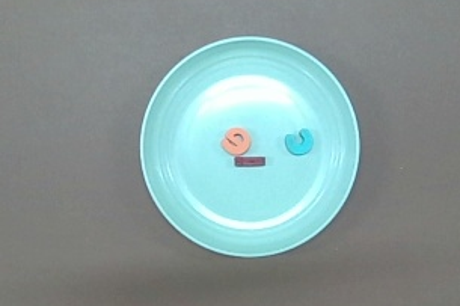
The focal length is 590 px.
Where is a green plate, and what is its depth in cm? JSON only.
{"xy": [264, 88], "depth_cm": 53.4}
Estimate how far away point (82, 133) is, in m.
0.548
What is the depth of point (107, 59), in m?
0.538
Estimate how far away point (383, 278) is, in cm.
57.3
